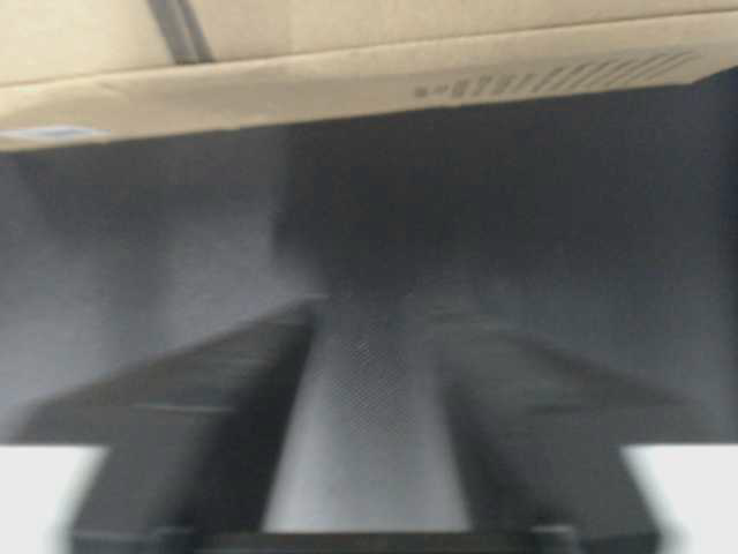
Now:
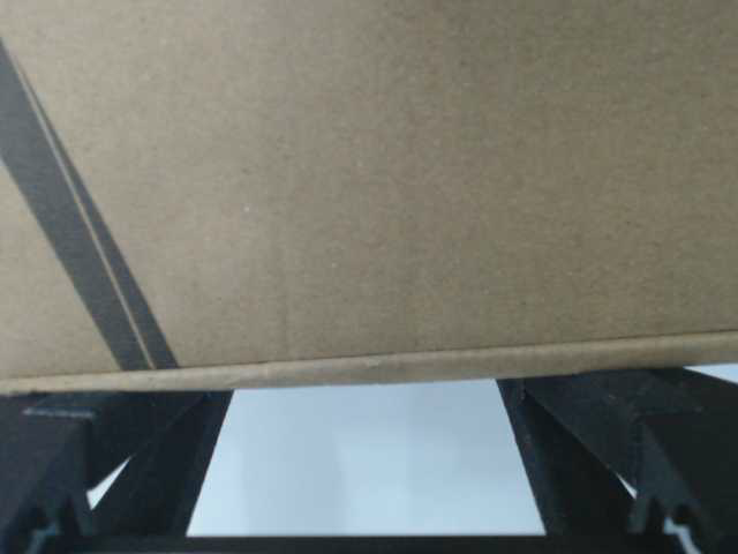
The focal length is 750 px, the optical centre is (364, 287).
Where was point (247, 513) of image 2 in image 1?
out of view
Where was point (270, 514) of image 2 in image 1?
out of view
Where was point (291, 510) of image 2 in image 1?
out of view
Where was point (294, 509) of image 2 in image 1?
out of view
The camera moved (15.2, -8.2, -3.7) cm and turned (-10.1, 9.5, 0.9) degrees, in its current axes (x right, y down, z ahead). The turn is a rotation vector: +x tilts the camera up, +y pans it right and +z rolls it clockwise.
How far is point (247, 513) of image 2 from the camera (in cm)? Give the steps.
Match in image 1: out of view, so can't triangulate
Estimated depth ~ 27.6 cm
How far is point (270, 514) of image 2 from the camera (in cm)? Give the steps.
Match in image 1: out of view, so can't triangulate
Estimated depth ~ 27.5 cm
